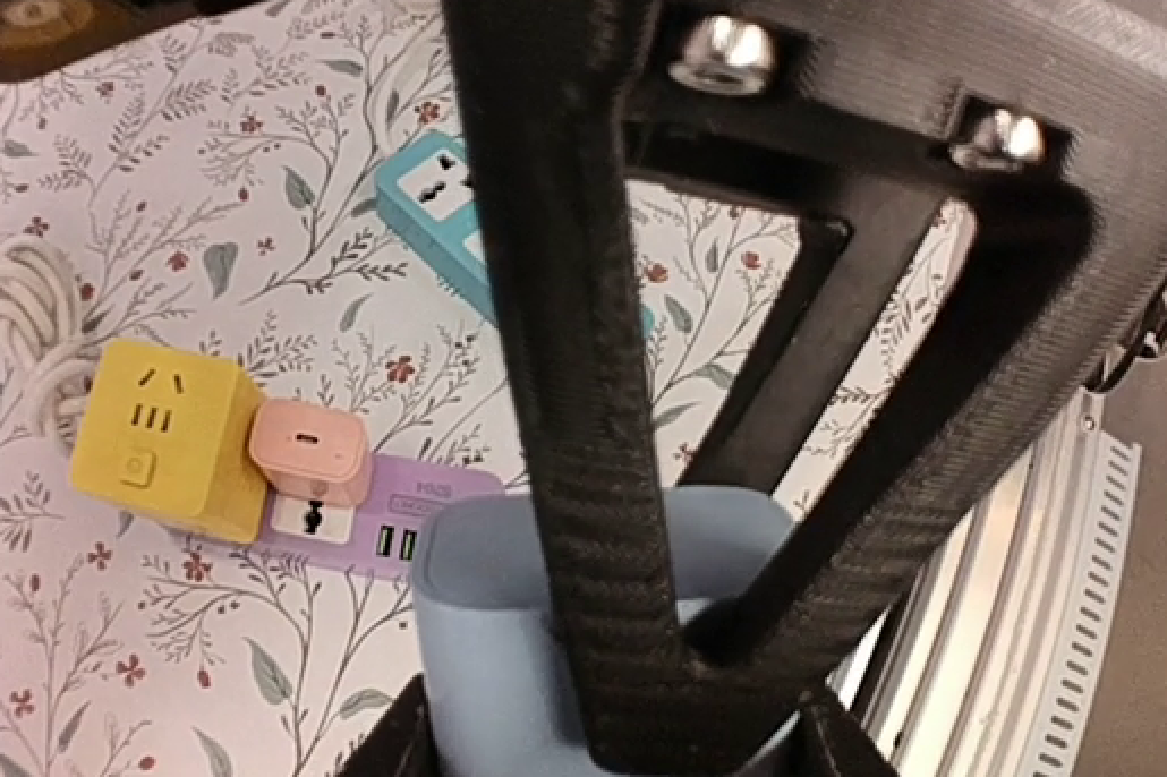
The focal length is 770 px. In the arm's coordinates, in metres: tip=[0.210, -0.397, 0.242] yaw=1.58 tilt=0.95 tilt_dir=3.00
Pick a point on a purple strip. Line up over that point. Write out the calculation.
Purple strip: at (384, 519)
Where the gripper would land: (615, 715)
Error right in the picture ≈ -0.053 m
Error up in the picture ≈ 0.071 m
Picture right, in the arm's axes = (cos(yaw), sin(yaw)) = (cos(1.58), sin(1.58)) = (-0.009, 1.000)
Picture up, in the arm's axes = (-sin(yaw), cos(yaw)) = (-1.000, -0.009)
Move = error right × picture right + error up × picture up = -0.053 × (-0.009, 1.000) + 0.071 × (-1.000, -0.009) = (-0.071, -0.054) m
New position = tip + move = (0.210, -0.397) + (-0.071, -0.054) = (0.139, -0.451) m
Length of the move = √((-0.071)² + (-0.054)²) = 0.089 m
Lined up to begin with (within 0.02 m)? 0.089 ≥ 0.02, so no
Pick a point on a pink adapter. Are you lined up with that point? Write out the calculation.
Pink adapter: at (309, 451)
Where the gripper would land: (615, 715)
Error right in the picture ≈ -0.079 m
Error up in the picture ≈ 0.084 m
Picture right, in the arm's axes = (cos(yaw), sin(yaw)) = (cos(1.58), sin(1.58)) = (-0.009, 1.000)
Picture up, in the arm's axes = (-sin(yaw), cos(yaw)) = (-1.000, -0.009)
Move = error right × picture right + error up × picture up = -0.079 × (-0.009, 1.000) + 0.084 × (-1.000, -0.009) = (-0.083, -0.080) m
New position = tip + move = (0.210, -0.397) + (-0.083, -0.080) = (0.127, -0.477) m
Length of the move = √((-0.083)² + (-0.080)²) = 0.115 m
Lined up (within 0.02 m)? 0.115 ≥ 0.02, so no
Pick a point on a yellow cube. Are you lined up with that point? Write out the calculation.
Yellow cube: at (171, 438)
Where the gripper would land: (615, 715)
Error right in the picture ≈ -0.126 m
Error up in the picture ≈ 0.077 m
Picture right, in the arm's axes = (cos(yaw), sin(yaw)) = (cos(1.58), sin(1.58)) = (-0.009, 1.000)
Picture up, in the arm's axes = (-sin(yaw), cos(yaw)) = (-1.000, -0.009)
Move = error right × picture right + error up × picture up = -0.126 × (-0.009, 1.000) + 0.077 × (-1.000, -0.009) = (-0.076, -0.127) m
New position = tip + move = (0.210, -0.397) + (-0.076, -0.127) = (0.134, -0.524) m
Length of the move = √((-0.076)² + (-0.127)²) = 0.148 m
Lined up (within 0.02 m)? 0.148 ≥ 0.02, so no
